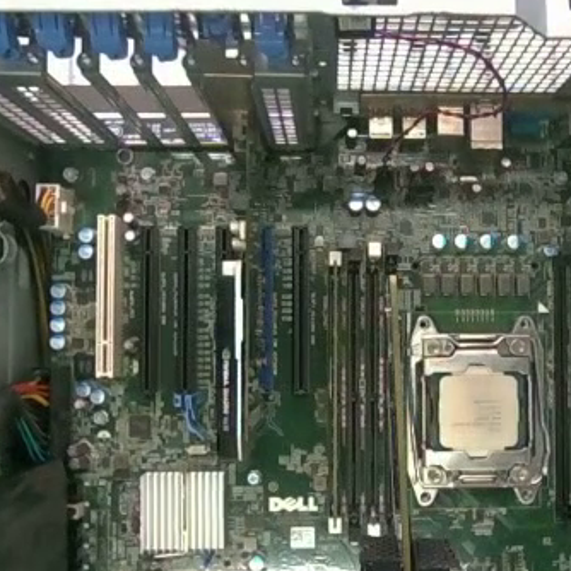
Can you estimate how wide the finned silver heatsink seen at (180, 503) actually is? 1.7 inches
